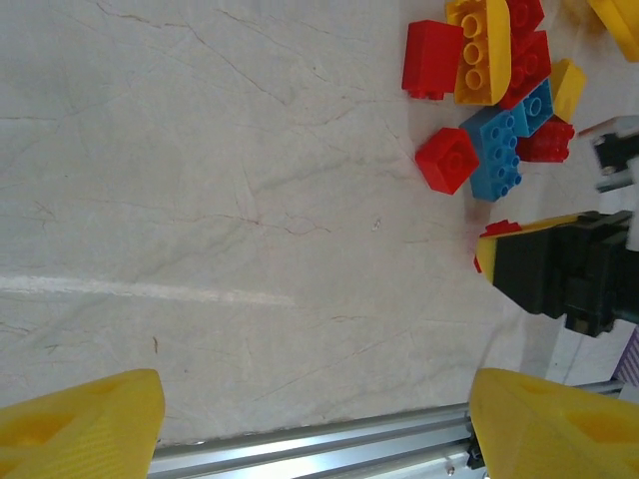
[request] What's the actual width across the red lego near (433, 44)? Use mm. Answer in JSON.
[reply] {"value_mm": 33}
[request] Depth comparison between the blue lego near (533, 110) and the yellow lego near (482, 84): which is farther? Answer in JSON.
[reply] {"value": "blue lego"}
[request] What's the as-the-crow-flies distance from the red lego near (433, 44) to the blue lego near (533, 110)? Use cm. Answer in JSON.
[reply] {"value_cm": 11.2}
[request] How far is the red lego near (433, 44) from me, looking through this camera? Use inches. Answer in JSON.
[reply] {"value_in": 9.1}
